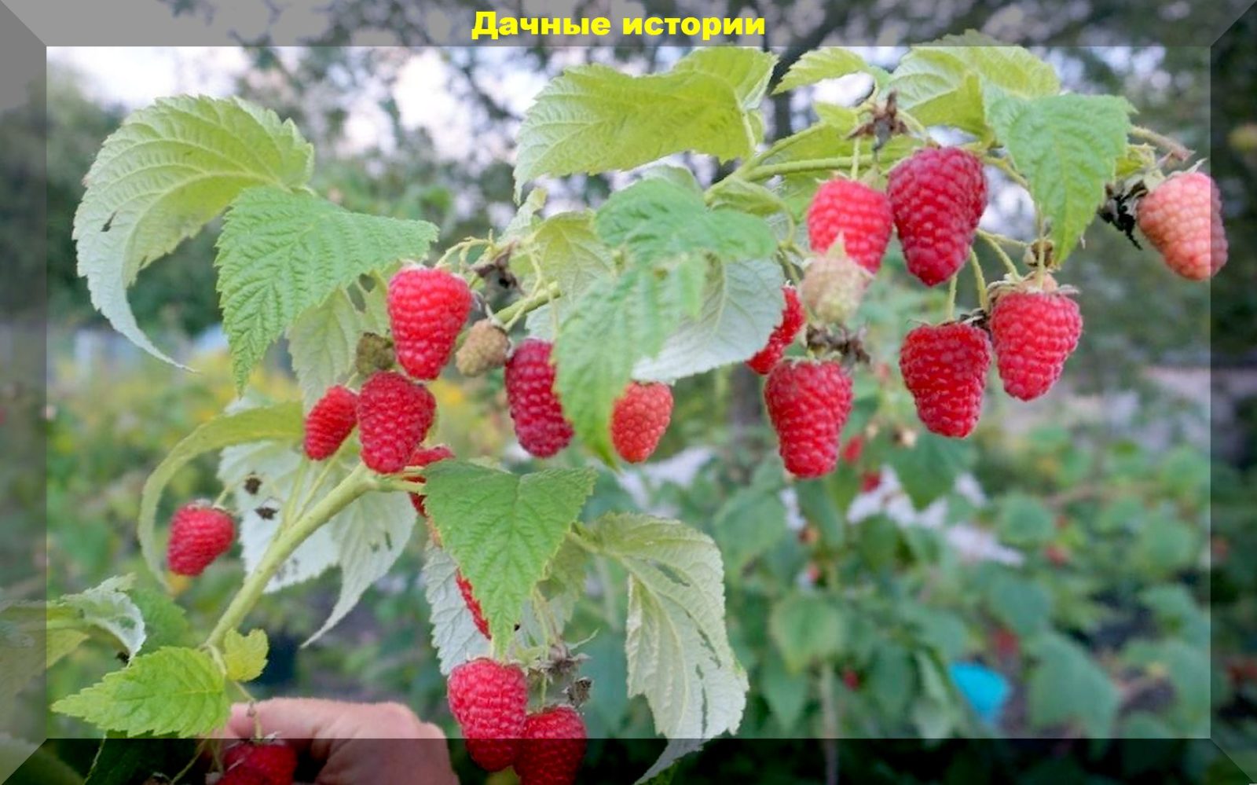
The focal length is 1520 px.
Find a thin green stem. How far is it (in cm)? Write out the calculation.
Position in the image: (287, 548)
Edges: (205, 644), (364, 466)
Apparent span = sqrt((364 - 205)^2 + (644 - 466)^2) = 239 px
Actual span ≈ 4.9 cm
Distance = focal length * actual span / apparent span = 1520 * 4.9 / 239 = 31.2 cm
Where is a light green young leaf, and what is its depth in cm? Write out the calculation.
Position in the image: (173, 188)
Edges: (79, 274), (261, 108)
Apparent span = sqrt((261 - 79)^2 + (274 - 108)^2) = 246 px
Actual span ≈ 5.0 cm
Distance = focal length * actual span / apparent span = 1520 * 5.0 / 246 = 30.9 cm
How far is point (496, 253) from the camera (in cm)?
28.2
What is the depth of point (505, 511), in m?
0.279
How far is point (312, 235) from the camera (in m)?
0.275
